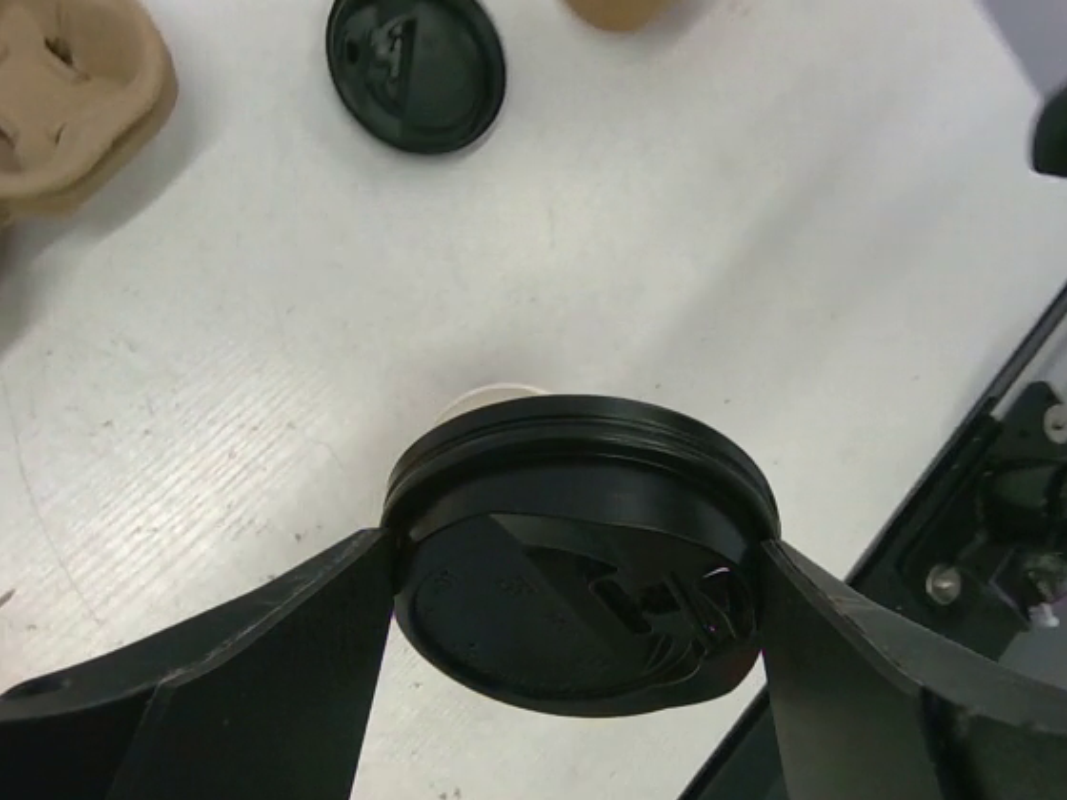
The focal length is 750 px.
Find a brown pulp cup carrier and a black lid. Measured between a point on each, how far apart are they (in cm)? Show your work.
Brown pulp cup carrier: pixel (82, 71), depth ≈ 32.6 cm
Black lid: pixel (418, 65), depth ≈ 38.6 cm
Gap in the image plane ≈ 13.8 cm
Depth gap = 38.6 - 32.6 = 6.0 cm
Straight-line distance = sqrt(gap in the image plane^2 + depth gap^2) = sqrt(13.8^2 + 6.0^2) = 15.0 cm
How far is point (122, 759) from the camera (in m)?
0.066
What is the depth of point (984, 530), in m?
0.534
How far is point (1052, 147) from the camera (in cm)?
14.2
